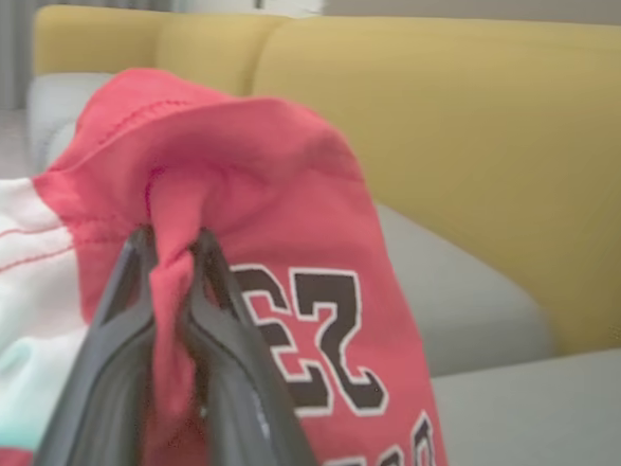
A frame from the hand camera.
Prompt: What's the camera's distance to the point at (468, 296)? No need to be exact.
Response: 71cm.

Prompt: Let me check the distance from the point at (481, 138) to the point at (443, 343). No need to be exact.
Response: 38cm.

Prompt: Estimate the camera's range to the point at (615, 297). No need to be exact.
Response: 76cm.

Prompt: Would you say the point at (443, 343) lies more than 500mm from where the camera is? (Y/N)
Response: Y.

